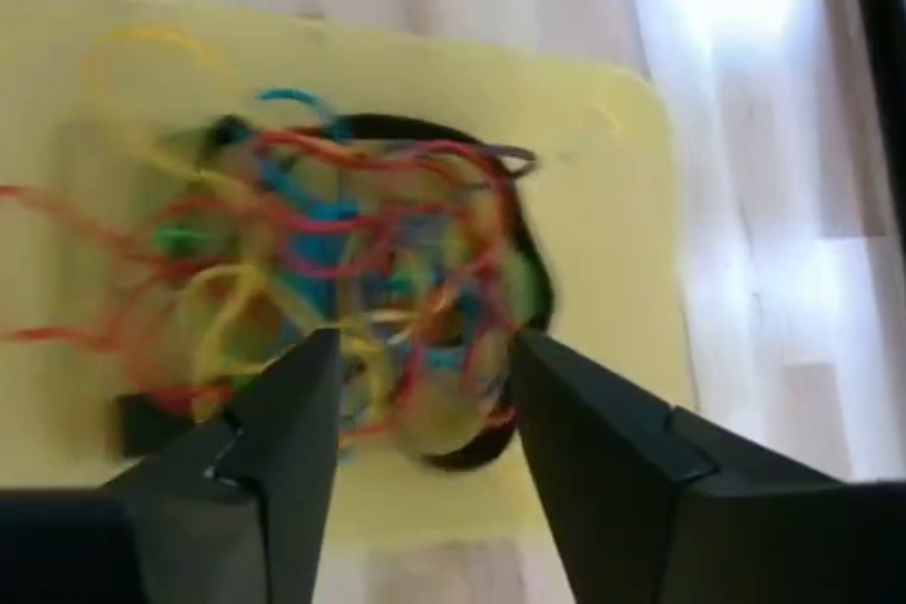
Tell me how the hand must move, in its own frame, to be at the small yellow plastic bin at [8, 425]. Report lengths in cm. left by 11.9; down by 5.3; forward by 5.5
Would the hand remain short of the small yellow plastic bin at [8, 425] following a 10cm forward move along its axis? No.
